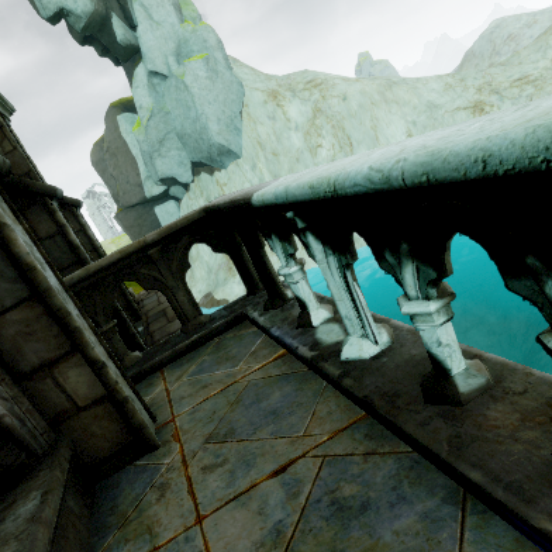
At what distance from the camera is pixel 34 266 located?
3099mm

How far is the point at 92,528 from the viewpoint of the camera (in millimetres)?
2839

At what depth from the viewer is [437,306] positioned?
214 cm

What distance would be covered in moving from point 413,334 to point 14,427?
2799 mm

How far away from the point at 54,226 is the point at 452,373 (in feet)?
17.9

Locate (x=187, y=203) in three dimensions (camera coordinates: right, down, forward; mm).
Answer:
(-6405, -5022, 33696)

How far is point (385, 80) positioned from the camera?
2987 centimetres

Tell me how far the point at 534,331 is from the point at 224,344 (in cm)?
1956

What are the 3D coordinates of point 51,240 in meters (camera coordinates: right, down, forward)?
(-2.97, -0.44, 6.04)

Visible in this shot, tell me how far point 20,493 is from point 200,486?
1.10m

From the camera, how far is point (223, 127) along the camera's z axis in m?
30.0

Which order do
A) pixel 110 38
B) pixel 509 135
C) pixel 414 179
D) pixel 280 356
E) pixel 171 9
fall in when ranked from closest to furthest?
pixel 509 135 < pixel 414 179 < pixel 280 356 < pixel 110 38 < pixel 171 9

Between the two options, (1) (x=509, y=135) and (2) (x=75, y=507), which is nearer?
(1) (x=509, y=135)

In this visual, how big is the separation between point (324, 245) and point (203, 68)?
29483mm

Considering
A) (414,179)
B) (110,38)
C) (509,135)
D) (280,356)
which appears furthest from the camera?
(110,38)

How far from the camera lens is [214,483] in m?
2.72

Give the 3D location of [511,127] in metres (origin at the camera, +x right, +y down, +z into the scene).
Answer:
(0.60, -0.37, 1.23)

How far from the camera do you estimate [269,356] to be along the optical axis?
4.20m

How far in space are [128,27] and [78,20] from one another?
3460 mm

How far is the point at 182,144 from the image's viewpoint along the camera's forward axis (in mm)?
31631

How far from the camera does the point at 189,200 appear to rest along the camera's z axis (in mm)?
33533

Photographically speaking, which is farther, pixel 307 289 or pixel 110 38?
pixel 110 38

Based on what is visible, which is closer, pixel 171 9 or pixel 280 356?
pixel 280 356
